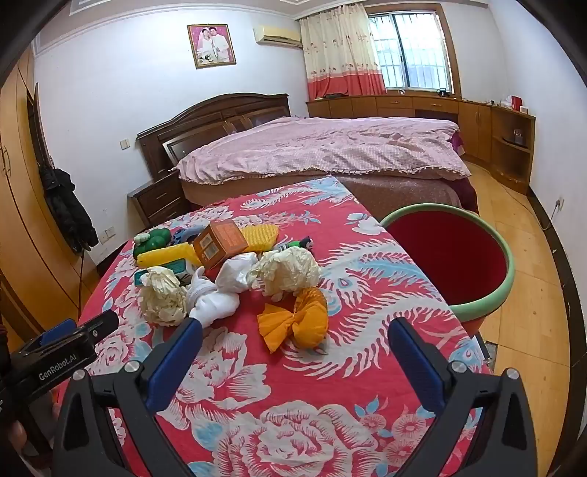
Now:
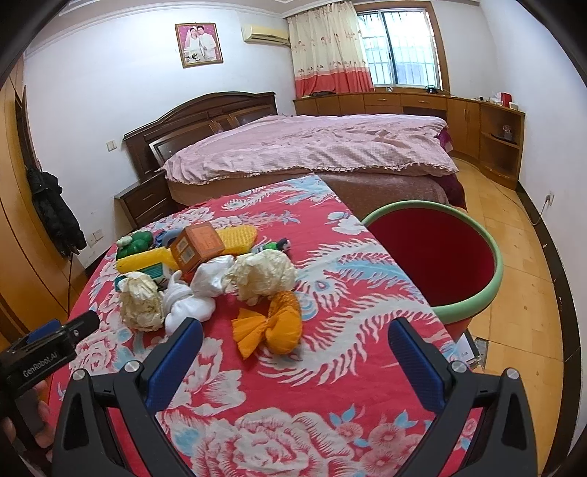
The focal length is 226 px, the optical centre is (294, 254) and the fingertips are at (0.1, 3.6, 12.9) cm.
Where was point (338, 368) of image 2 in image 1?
[362, 361]
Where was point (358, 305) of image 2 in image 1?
[380, 302]
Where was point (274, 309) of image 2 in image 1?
[301, 304]
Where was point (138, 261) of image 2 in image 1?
[160, 256]
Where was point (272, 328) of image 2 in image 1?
[299, 323]
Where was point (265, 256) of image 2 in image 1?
[292, 253]
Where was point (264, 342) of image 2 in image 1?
[290, 337]
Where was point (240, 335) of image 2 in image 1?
[267, 329]
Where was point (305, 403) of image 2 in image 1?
[330, 396]
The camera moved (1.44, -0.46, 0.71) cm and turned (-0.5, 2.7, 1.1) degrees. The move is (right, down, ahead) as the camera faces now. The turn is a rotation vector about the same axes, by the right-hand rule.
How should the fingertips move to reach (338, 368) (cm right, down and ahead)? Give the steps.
Match in image 1: (362, 361)
Lens distortion: too large to triangulate
Estimated depth ≈ 15.6 cm
Right of the camera ≈ 3.4 cm
Down from the camera ≈ 8.7 cm
From the fingertips = (right, down, depth) - fingertips = (3.4, 8.7, 15.6) - (0.1, 3.6, 12.9) = (3.3, 5.1, 2.7) cm
Between the fingers? no
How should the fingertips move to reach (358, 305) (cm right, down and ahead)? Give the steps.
Match in image 1: (380, 302)
Lens distortion: too large to triangulate
Estimated depth ≈ 20.0 cm
Right of the camera ≈ 6.0 cm
Down from the camera ≈ 4.7 cm
From the fingertips = (right, down, depth) - fingertips = (6.0, 4.7, 20.0) - (0.1, 3.6, 12.9) = (5.9, 1.1, 7.1) cm
Between the fingers? no
